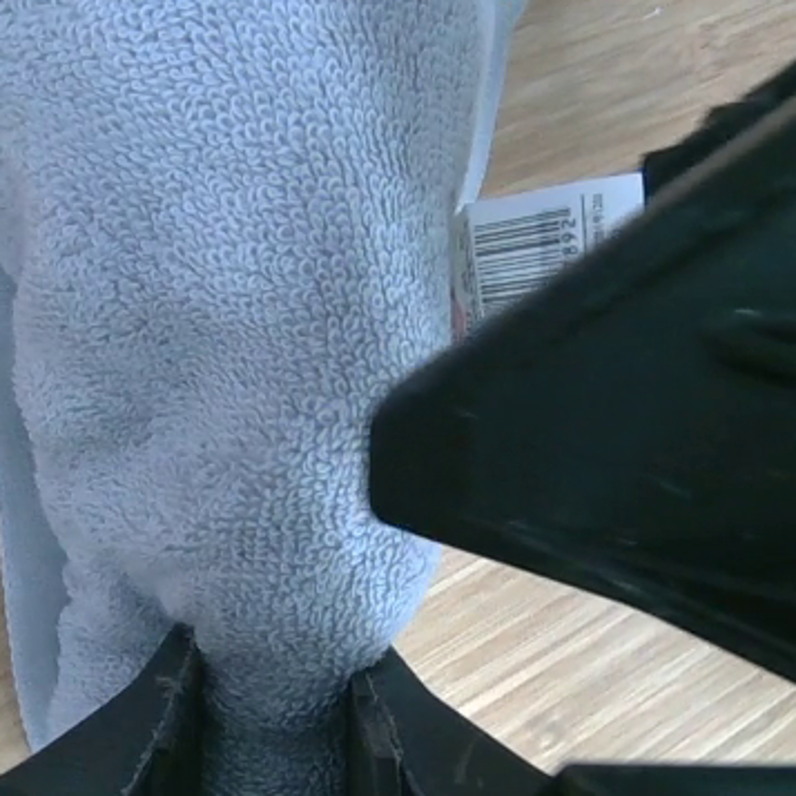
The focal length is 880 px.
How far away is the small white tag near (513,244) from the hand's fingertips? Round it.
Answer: 7 centimeters
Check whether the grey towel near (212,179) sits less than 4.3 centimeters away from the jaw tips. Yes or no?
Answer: no
